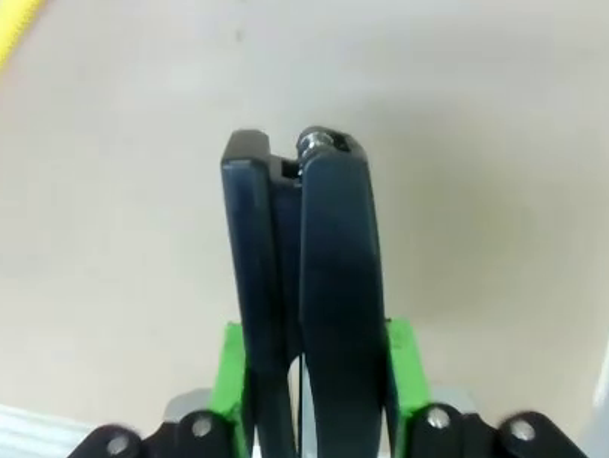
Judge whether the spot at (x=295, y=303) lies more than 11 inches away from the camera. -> No.
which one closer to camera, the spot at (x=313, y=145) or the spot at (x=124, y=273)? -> The spot at (x=313, y=145).
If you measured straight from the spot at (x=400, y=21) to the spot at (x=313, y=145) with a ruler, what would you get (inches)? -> 6.3 inches.
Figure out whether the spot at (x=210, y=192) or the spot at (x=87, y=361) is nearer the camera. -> The spot at (x=210, y=192).
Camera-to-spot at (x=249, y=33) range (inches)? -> 10.5 inches.
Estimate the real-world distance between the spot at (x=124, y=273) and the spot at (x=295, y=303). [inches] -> 8.8 inches.
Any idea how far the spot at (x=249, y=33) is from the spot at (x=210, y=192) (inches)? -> 3.6 inches.
